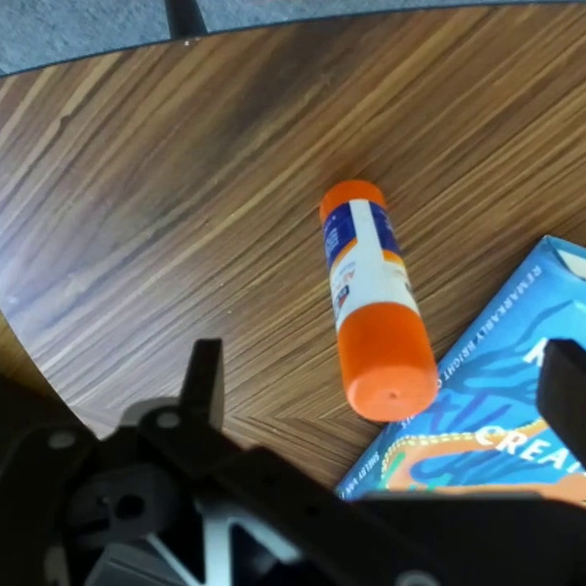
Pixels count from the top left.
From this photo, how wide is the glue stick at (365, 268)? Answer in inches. 1.0 inches
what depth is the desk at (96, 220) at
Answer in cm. 25.7 centimeters
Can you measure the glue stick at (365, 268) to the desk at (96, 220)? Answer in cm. 12.4 centimeters
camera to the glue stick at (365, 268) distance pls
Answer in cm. 19.7 centimeters
